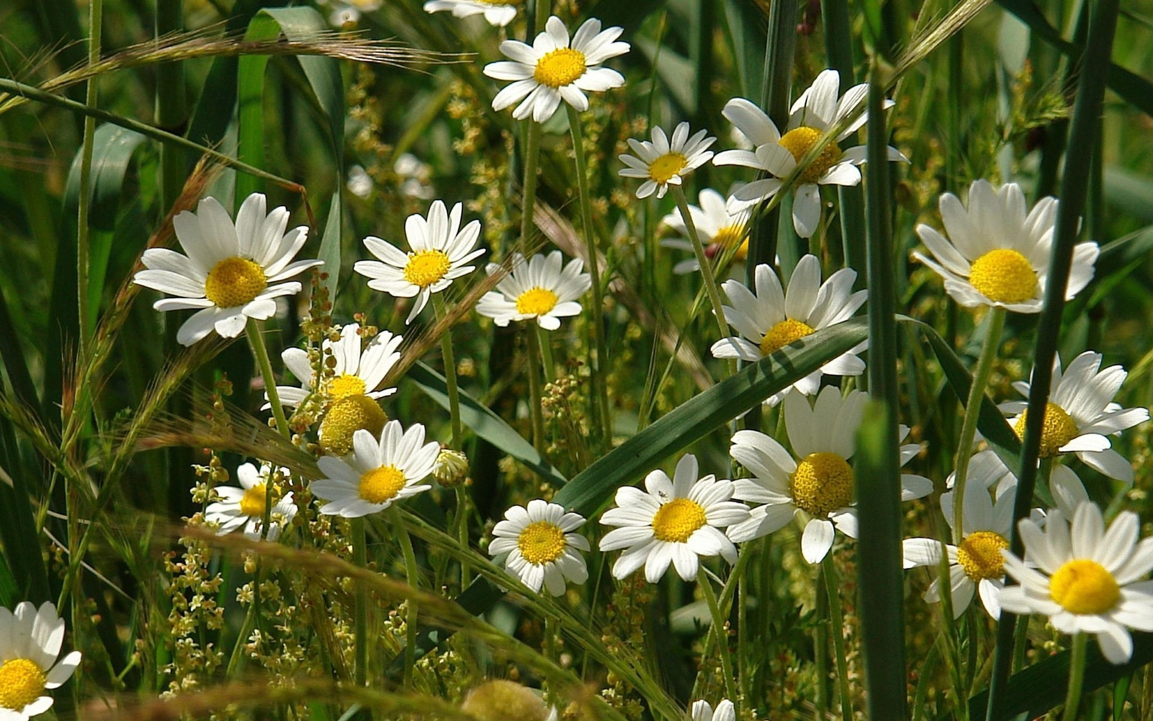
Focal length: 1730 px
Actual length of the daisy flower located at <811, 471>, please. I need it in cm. My estimate is 3.0 centimetres.
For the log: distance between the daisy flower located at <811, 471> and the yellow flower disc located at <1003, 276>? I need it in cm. About 4.0 centimetres.
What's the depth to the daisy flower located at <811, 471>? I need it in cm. Around 25.2 centimetres.
